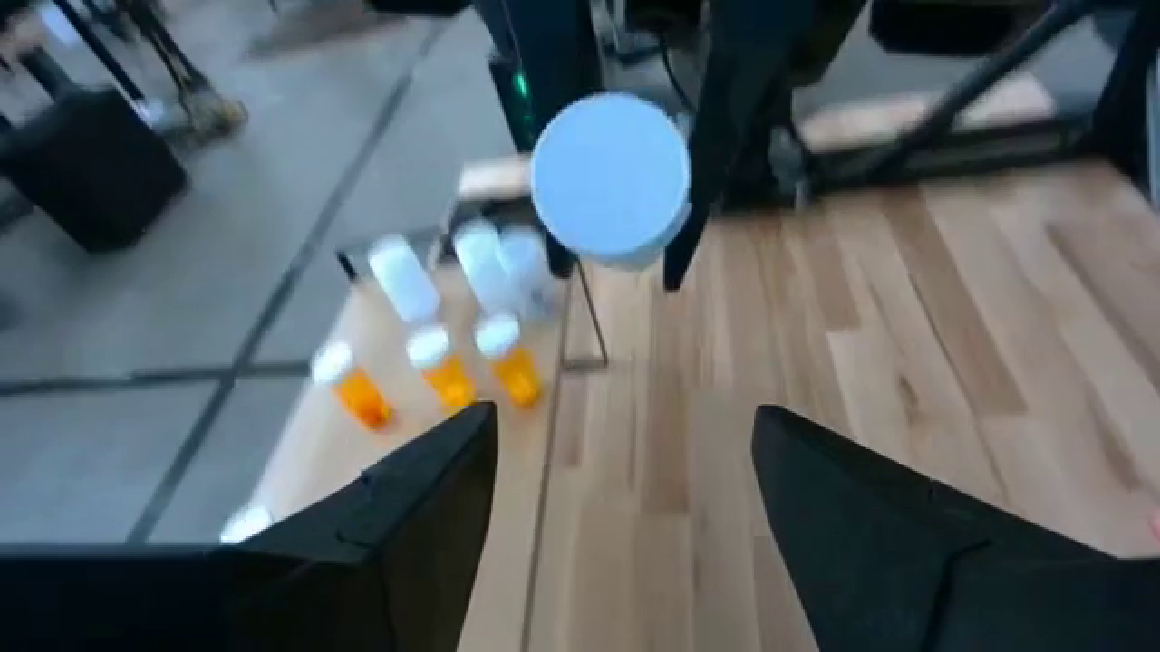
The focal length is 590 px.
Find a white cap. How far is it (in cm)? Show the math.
Location: (428, 345)
Edges: (408, 357), (449, 337)
Span in pixels = √((449 - 408)² + (357 - 337)²) = 46 px
Actual span ≈ 2.6 cm
Depth = focal length × actual span / span in pixels = 590 × 2.6 / 46 = 33.3 cm
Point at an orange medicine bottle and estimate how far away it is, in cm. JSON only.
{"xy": [336, 372], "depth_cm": 35.1}
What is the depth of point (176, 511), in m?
1.66
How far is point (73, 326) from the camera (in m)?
2.47
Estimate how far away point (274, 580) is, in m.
0.04
